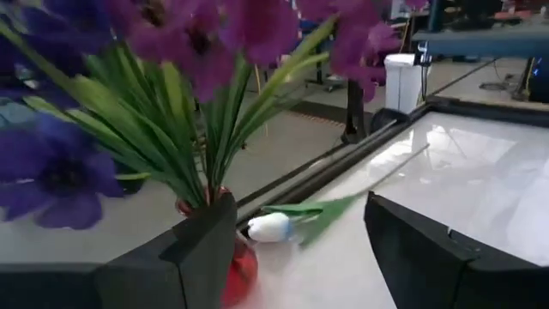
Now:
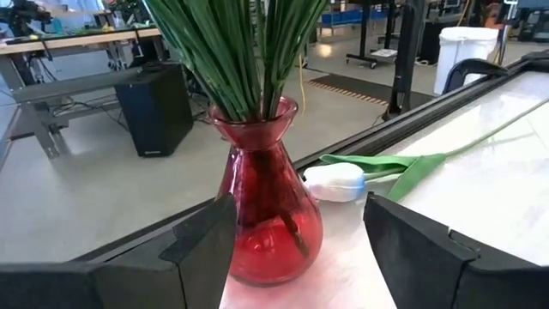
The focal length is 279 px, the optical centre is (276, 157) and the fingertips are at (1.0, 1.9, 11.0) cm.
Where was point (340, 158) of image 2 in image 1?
[276, 208]
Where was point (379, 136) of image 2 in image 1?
[319, 177]
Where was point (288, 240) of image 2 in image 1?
[234, 274]
